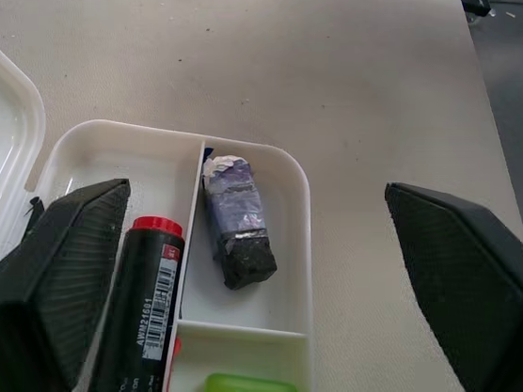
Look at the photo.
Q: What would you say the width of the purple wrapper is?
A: 2.0 cm
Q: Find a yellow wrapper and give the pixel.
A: not in view
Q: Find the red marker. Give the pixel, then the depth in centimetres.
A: (144, 299), 10.9 cm
